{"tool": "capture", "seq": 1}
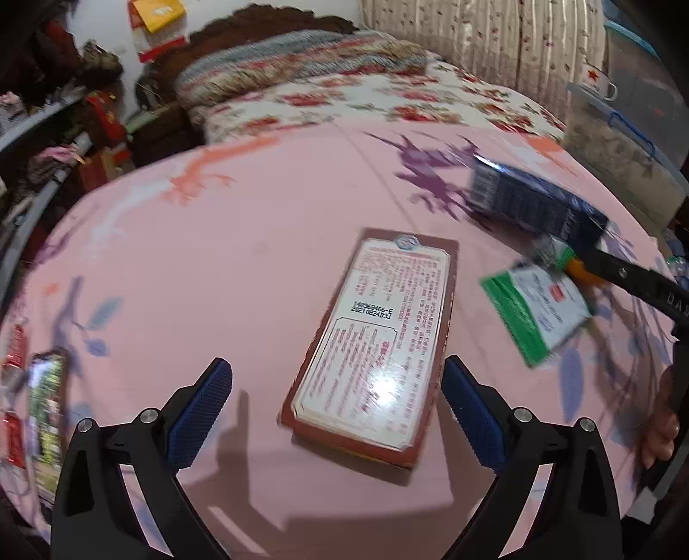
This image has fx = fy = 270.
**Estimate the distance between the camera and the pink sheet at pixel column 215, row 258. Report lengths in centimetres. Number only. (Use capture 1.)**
18.3

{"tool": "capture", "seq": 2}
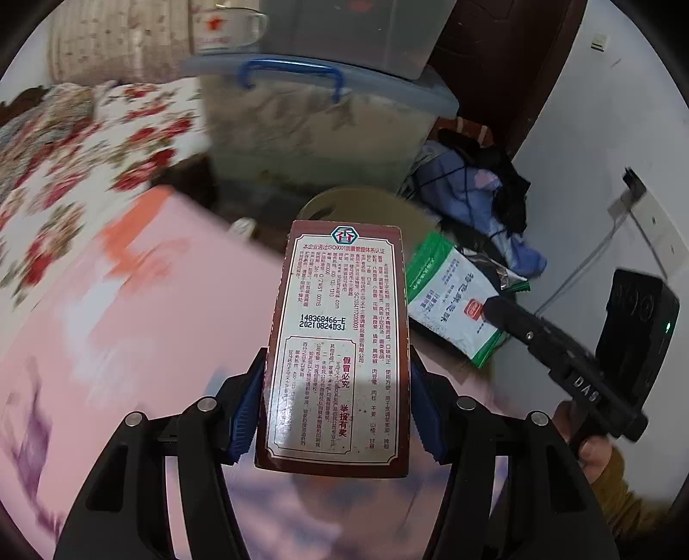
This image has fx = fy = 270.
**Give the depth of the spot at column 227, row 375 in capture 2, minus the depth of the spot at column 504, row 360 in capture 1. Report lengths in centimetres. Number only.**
7.3

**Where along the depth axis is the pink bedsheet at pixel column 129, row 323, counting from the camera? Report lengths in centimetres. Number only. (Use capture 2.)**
20.6

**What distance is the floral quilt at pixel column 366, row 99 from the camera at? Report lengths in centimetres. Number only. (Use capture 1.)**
69.0

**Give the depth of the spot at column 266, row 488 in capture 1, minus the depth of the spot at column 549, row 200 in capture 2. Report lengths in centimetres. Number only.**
-53.4

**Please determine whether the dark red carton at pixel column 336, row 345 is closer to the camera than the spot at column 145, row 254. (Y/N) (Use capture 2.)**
Y

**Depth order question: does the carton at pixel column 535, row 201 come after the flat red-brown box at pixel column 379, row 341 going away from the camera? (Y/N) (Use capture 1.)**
Y

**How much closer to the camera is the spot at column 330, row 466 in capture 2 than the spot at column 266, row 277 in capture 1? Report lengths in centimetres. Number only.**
9.1

